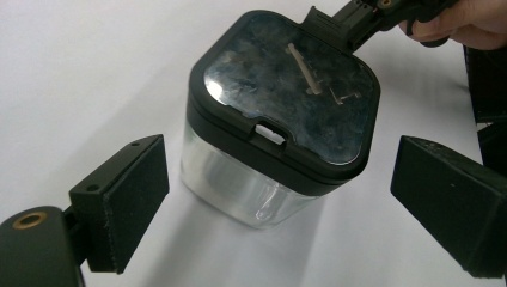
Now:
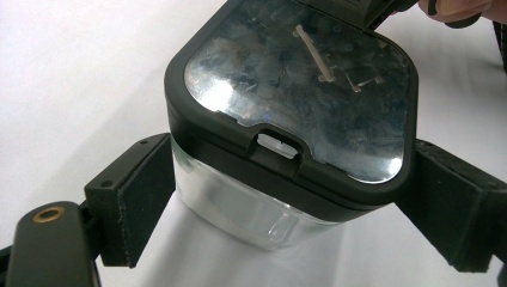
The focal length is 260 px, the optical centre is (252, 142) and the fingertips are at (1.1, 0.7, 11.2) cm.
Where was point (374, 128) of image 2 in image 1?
[341, 126]
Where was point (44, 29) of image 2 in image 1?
[64, 25]
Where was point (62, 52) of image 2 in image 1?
[79, 46]
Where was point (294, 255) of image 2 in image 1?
[277, 234]
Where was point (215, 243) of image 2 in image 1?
[212, 222]
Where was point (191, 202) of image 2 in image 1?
[194, 184]
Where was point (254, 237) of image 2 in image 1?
[245, 216]
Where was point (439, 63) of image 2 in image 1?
[414, 80]
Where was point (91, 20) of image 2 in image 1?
[106, 20]
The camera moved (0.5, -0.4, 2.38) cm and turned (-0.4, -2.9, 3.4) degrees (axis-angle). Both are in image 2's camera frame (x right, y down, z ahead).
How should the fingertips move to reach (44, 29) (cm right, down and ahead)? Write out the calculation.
Match in image 1: (64, 25)
Lens distortion: small
Corrected for the turn = (64, 25) rotated by (0.4, 2.9, -3.4) degrees = (76, 38)
Shift in x = 76 - 44 = 32 px
Pixels from centre = 76 - 252 = -176 px
Depth = (focal length · move right - pixels from centre · move ahead) / shift = (260 · 0.5 - (-176) · 2.38) / 32 = (130 - (-418.88)) / 32 = 548.88 / 32 = 17.2 cm
Right of the camera ≈ -13.9 cm
Down from the camera ≈ -7.6 cm
From the fingertips = (right, down, depth) - fingertips = (-13.9, -7.6, 17.2) - (1.1, 0.7, 11.2) = (-15.0, -8.3, 6.0) cm
Between the fingers? no
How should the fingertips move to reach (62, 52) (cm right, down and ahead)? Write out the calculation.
Match in image 1: (79, 46)
Lens distortion: small
Corrected for the turn = (79, 46) rotated by (0.4, 2.9, -3.4) degrees = (92, 57)
Shift in x = 92 - 62 = 30 px
Pixels from centre = 92 - 252 = -160 px
Depth = (focal length · move right - pixels from centre · move ahead) / shift = (260 · 0.5 - (-160) · 2.38) / 30 = (130 - (-380.8)) / 30 = 510.8 / 30 = 17.0 cm
Right of the camera ≈ -12.6 cm
Down from the camera ≈ -6.0 cm
From the fingertips = (right, down, depth) - fingertips = (-12.6, -6.0, 17.0) - (1.1, 0.7, 11.2) = (-13.7, -6.7, 5.8) cm
Between the fingers? no
